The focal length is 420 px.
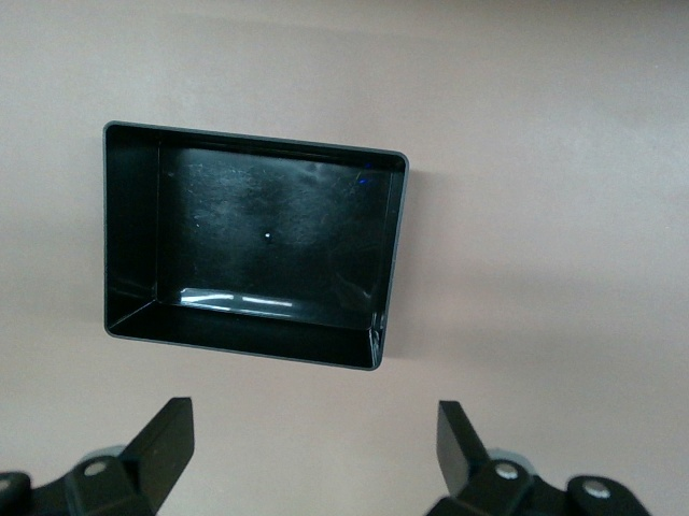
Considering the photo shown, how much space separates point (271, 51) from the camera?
501mm

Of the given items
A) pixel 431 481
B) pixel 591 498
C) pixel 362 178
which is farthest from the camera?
pixel 431 481

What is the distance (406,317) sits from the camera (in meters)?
0.554

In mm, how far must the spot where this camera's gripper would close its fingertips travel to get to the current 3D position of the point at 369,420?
453

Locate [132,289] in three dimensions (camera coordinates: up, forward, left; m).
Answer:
(-0.037, 0.507, 0.262)

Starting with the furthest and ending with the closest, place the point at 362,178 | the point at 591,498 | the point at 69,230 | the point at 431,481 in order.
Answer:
the point at 431,481, the point at 69,230, the point at 362,178, the point at 591,498

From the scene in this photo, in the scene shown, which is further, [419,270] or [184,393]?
[184,393]

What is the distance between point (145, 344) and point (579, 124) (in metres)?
0.636

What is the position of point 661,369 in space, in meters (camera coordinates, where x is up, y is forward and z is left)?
(-0.146, 0.547, -0.417)

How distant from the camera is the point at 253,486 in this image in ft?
2.010

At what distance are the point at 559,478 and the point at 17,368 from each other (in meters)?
0.791

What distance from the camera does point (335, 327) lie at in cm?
55.4

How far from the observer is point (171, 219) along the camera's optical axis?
54.0cm

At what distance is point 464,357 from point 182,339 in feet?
1.174

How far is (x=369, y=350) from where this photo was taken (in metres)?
0.501

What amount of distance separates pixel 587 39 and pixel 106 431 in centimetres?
82.6

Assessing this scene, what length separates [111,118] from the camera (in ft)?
1.733

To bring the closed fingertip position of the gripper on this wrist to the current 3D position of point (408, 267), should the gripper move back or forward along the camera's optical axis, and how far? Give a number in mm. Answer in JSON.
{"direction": "forward", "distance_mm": 378}

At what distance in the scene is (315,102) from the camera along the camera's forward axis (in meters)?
0.510

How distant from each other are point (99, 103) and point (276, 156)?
237 millimetres

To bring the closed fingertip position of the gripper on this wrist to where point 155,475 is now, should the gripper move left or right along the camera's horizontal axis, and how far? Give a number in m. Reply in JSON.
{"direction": "left", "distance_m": 0.045}

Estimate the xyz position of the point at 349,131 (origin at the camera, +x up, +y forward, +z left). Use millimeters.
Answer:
(158, 515, -3)

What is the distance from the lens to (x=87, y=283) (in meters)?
0.570

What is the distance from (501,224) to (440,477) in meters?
0.370

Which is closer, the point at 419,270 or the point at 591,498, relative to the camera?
the point at 591,498

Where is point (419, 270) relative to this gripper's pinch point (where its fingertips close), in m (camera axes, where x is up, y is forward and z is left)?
(0.046, 0.378, -0.104)

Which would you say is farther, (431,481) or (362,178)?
(431,481)
